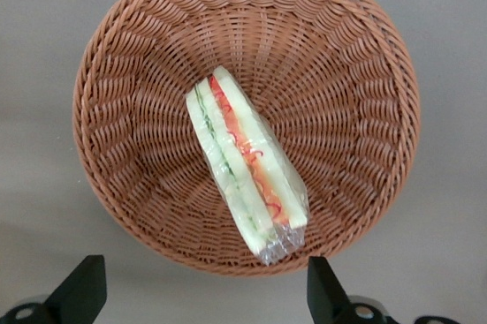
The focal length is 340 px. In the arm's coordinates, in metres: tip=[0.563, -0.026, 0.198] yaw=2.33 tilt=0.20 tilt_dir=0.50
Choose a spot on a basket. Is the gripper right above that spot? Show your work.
Basket: at (127, 67)
Where the gripper would land: (225, 170)
Gap right in the image ≈ -0.088 m
Gap up in the image ≈ 0.070 m
Image right, in the arm's axes = (cos(yaw), sin(yaw)) = (cos(2.33), sin(2.33)) = (-0.688, 0.725)
Image up, in the arm's axes = (-sin(yaw), cos(yaw)) = (-0.725, -0.688)
Move = gap right × image right + gap up × image up = -0.088 × (-0.688, 0.725) + 0.070 × (-0.725, -0.688) = (0.010, -0.112) m
Goal = tip + move = (0.563, -0.026) + (0.010, -0.112) = (0.573, -0.138) m
Length of the move = √(0.010² + (-0.112)²) = 0.112 m
Lined up (within 0.02 m)? 0.112 ≥ 0.02, so no
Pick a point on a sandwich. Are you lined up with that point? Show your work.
Sandwich: at (246, 168)
Where the gripper would land: (225, 170)
Gap right in the image ≈ 0.016 m
Gap up in the image ≈ 0.004 m
Image right, in the arm's axes = (cos(yaw), sin(yaw)) = (cos(2.33), sin(2.33)) = (-0.688, 0.725)
Image up, in the arm's axes = (-sin(yaw), cos(yaw)) = (-0.725, -0.688)
Move = gap right × image right + gap up × image up = 0.016 × (-0.688, 0.725) + 0.004 × (-0.725, -0.688) = (-0.014, 0.009) m
Goal = tip + move = (0.563, -0.026) + (-0.014, 0.009) = (0.549, -0.017) m
Length of the move = √((-0.014)² + 0.009²) = 0.017 m
Lined up (within 0.02 m)? 0.017 < 0.02, so yes
